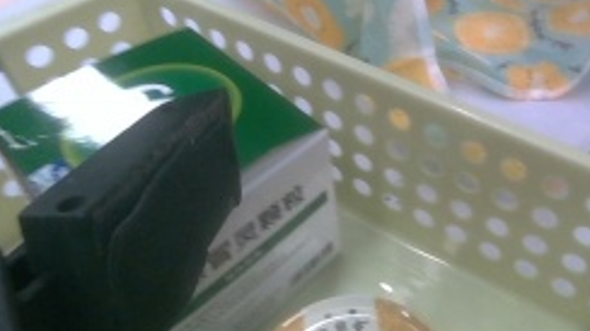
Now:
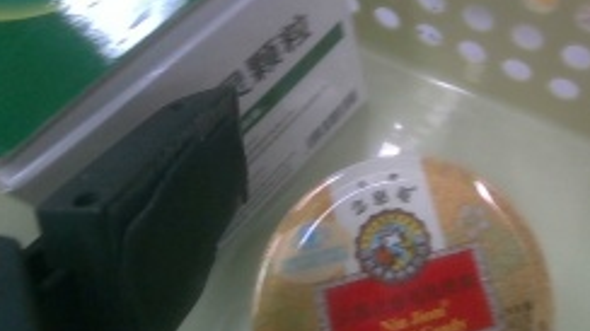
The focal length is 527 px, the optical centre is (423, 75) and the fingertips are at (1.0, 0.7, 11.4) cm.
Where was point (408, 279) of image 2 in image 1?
out of view
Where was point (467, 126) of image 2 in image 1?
[416, 275]
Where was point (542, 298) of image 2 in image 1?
out of view
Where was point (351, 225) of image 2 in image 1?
out of view
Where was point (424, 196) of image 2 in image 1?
[374, 329]
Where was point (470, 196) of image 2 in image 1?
out of view
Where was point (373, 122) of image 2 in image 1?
[343, 268]
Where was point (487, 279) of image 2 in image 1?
out of view
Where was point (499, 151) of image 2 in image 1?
[439, 297]
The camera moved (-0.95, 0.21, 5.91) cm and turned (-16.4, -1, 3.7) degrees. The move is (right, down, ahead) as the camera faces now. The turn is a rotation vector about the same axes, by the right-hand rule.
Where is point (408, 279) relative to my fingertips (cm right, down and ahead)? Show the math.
Same point in image 1: out of view, so can't triangulate
Depth: about 12.2 cm
Right of the camera = (x - centre x) * depth / focal length = (408 - 423) * 12.2 / 527 = -0.3 cm
Down from the camera = (y - centre y) * depth / focal length = (279 - 75) * 12.2 / 527 = 4.7 cm
Offset = (right, down, depth) - fingertips = (-0.3, 4.7, 12.2) - (1.0, 0.7, 11.4) = (-1.3, 4.0, 0.8) cm
Between the fingers? no
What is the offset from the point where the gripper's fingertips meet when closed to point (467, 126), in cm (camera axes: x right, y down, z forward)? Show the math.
Same point in image 1: (416, 275)
Lens distortion: small
With the camera's turn undone = (416, 275) rotated by (16.4, 1, -3.7) degrees = (433, 115)
Parallax in x = 433 - 467 = -34 px
Pixels from centre = 433 - 423 = 10 px
Depth = (focal length * move right - pixels from centre * move ahead) / parallax = (527 * (-0.95) - 10 * 5.91) / (-34) = (-500.65 - 59.1) / (-34) = -559.75 / (-34) = 16.5 cm
Right of the camera = (x - centre x) * depth / focal length = (467 - 423) * 16.5 / 527 = 1.4 cm
Down from the camera = (y - centre y) * depth / focal length = (126 - 75) * 16.5 / 527 = 1.6 cm
Offset = (right, down, depth) - fingertips = (1.4, 1.6, 16.5) - (1.0, 0.7, 11.4) = (0.4, 0.9, 5.1) cm
Between the fingers? no
